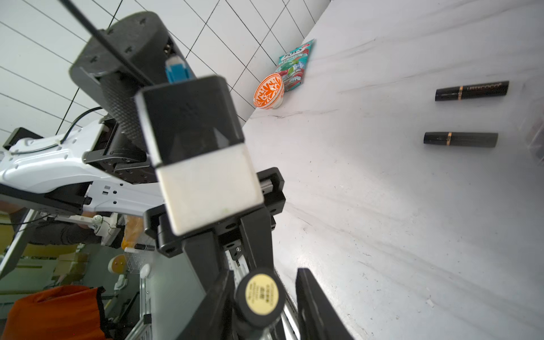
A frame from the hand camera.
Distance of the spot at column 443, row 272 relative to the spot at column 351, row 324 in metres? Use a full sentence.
In the real scene, the spot at column 351, row 324 and the spot at column 443, row 272 are separated by 0.155 m, point to point.

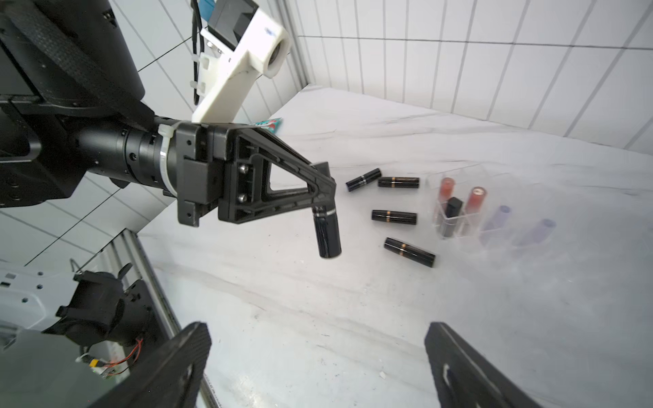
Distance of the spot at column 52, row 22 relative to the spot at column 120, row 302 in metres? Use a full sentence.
In the real scene, the spot at column 120, row 302 and the spot at column 52, row 22 are separated by 0.426 m, point to point.

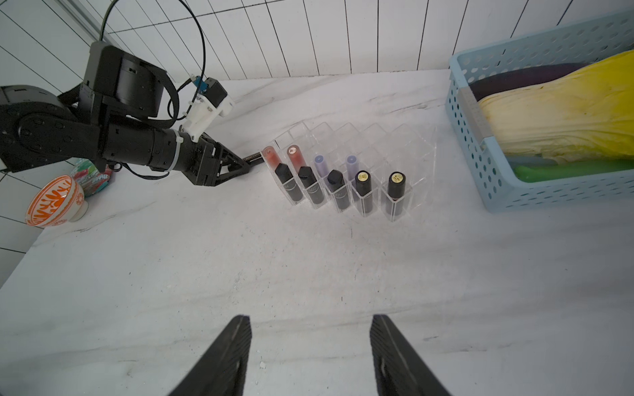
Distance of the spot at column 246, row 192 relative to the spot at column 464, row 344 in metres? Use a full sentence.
In the real scene, the spot at column 464, row 344 and the spot at column 246, row 192 are separated by 0.375 m, point to point.

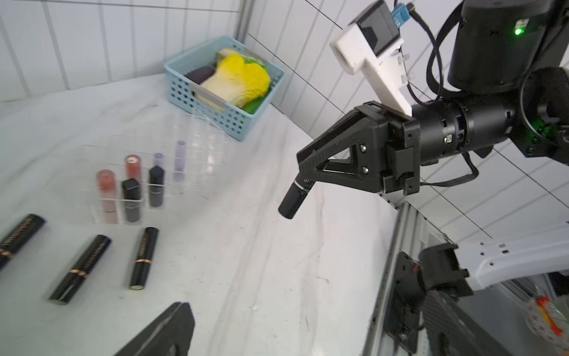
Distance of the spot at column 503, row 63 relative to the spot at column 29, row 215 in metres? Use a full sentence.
In the real scene, the spot at column 29, row 215 and the spot at column 503, row 63 are separated by 0.512 m, point to point.

